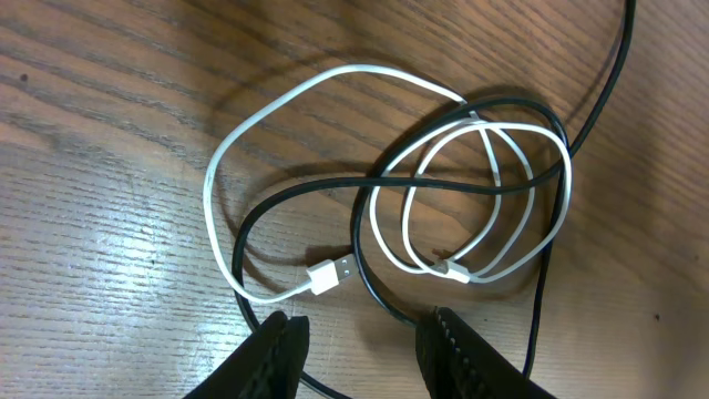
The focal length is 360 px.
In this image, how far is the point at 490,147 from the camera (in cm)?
20.3

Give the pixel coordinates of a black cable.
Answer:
(290, 194)

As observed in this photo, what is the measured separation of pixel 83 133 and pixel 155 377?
0.395ft

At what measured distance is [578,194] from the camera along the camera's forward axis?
24.3 centimetres

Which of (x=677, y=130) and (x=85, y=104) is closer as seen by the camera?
(x=85, y=104)

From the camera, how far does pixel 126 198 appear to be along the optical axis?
0.15m

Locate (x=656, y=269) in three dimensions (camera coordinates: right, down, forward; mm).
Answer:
(257, 59, 305)

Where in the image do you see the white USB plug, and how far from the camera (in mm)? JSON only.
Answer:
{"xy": [331, 273], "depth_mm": 180}

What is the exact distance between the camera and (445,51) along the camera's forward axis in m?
0.18

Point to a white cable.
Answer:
(208,178)

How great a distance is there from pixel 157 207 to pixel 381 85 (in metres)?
0.11

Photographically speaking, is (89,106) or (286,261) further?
(286,261)

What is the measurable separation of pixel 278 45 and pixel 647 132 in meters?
0.26

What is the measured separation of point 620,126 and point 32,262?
0.33 meters

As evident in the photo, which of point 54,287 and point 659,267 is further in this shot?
point 659,267

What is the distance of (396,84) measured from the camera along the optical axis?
0.569 ft

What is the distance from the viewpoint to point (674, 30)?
22.7cm

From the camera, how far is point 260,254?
0.18 metres

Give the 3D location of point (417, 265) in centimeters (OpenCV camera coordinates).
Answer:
(3.5, 3.8, 21.2)

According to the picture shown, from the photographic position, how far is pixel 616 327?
1.021ft
